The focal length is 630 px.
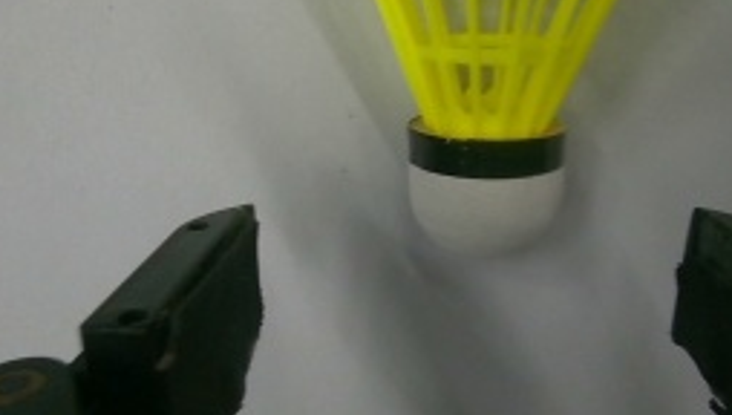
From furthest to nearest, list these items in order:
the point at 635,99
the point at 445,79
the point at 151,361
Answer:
the point at 635,99 → the point at 445,79 → the point at 151,361

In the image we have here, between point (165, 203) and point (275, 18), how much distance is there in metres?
0.044

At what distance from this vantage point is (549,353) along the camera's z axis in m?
0.125

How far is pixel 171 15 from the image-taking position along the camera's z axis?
0.128 m

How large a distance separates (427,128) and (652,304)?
0.198ft

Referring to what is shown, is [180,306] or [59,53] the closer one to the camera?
[180,306]

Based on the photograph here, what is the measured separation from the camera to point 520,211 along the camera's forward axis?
0.325 ft

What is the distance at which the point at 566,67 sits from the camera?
0.301 feet

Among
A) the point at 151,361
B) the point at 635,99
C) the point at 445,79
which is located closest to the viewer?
the point at 151,361

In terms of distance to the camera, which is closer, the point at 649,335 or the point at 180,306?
the point at 180,306

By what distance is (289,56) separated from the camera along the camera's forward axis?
126mm

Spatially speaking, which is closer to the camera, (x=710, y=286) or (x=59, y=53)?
(x=710, y=286)

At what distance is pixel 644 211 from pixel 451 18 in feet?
0.194

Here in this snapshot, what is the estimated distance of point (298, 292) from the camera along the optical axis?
5.14 inches

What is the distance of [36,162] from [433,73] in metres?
0.089

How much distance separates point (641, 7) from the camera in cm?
11.7

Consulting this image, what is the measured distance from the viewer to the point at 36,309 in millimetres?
139

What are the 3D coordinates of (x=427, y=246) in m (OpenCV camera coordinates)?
(0.013, 0.008, 0.126)

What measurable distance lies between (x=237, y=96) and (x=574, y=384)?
0.295 feet

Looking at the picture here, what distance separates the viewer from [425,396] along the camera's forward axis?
0.129m

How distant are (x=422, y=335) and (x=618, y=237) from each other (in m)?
0.044

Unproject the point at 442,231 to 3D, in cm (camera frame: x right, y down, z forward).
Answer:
(1.3, 0.4, 10.6)

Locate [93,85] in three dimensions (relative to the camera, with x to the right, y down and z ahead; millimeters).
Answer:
(-55, -25, 132)
